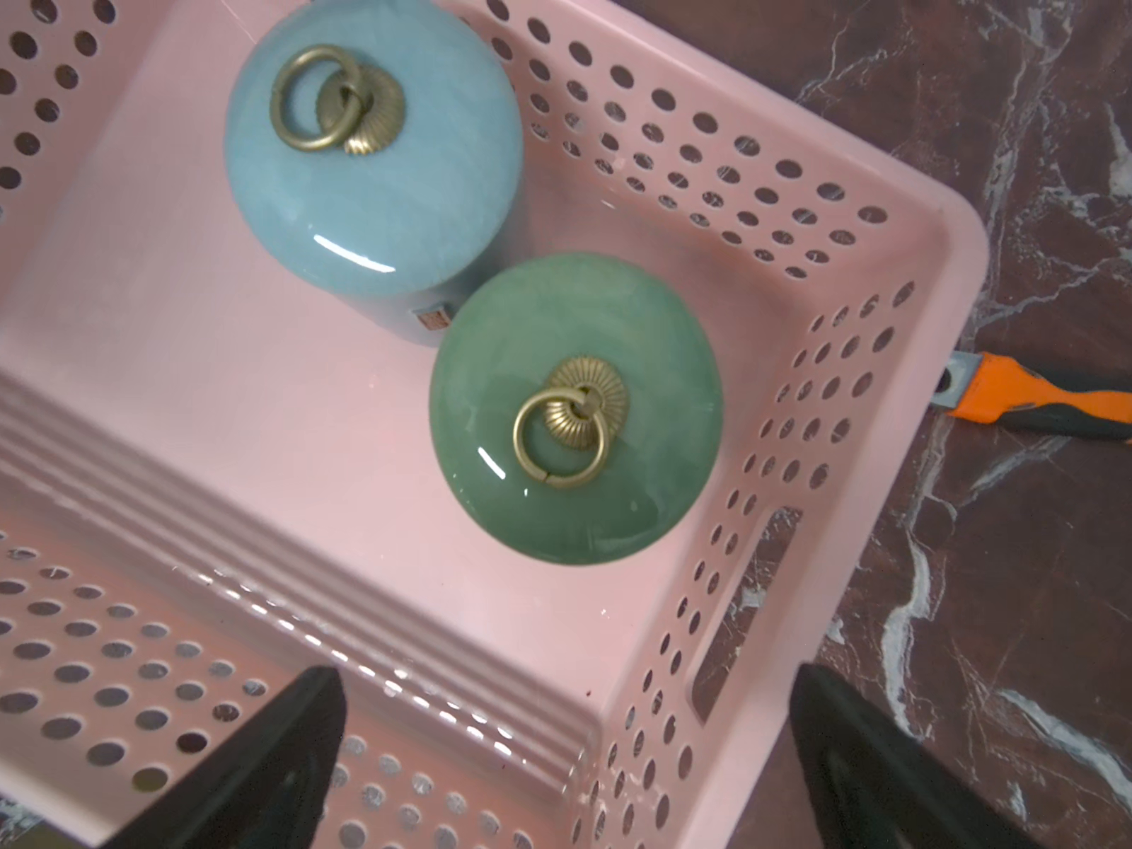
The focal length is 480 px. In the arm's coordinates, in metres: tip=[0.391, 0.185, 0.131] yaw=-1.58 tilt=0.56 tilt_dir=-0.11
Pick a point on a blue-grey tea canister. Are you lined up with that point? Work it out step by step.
Blue-grey tea canister: at (372, 134)
Where the gripper would land: (552, 568)
Offset right in the picture ≈ -0.048 m
Offset up in the picture ≈ 0.118 m
Picture right, in the arm's axes = (cos(yaw), sin(yaw)) = (cos(-1.58), sin(-1.58)) = (-0.009, -1.000)
Picture up, in the arm's axes = (-sin(yaw), cos(yaw)) = (1.000, -0.009)
Move = offset right * picture right + offset up * picture up = -0.048 * (-0.009, -1.000) + 0.118 * (1.000, -0.009) = (0.118, 0.047) m
New position = tip + move = (0.391, 0.185) + (0.118, 0.047) = (0.509, 0.232) m
Distance to move = sqrt(0.118^2 + 0.047^2) = 0.127 m
Lined up (within 0.02 m)? 0.127 >= 0.02, so no
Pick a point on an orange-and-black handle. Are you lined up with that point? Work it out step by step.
Orange-and-black handle: at (1009, 396)
Where the gripper would land: (552, 568)
Offset right in the picture ≈ 0.194 m
Offset up in the picture ≈ 0.070 m
Picture right, in the arm's axes = (cos(yaw), sin(yaw)) = (cos(-1.58), sin(-1.58)) = (-0.009, -1.000)
Picture up, in the arm's axes = (-sin(yaw), cos(yaw)) = (1.000, -0.009)
Move = offset right * picture right + offset up * picture up = 0.194 * (-0.009, -1.000) + 0.070 * (1.000, -0.009) = (0.068, -0.195) m
New position = tip + move = (0.391, 0.185) + (0.068, -0.195) = (0.459, -0.010) m
Distance to move = sqrt(0.068^2 + (-0.195)^2) = 0.207 m
Lined up (within 0.02 m)? 0.207 >= 0.02, so no
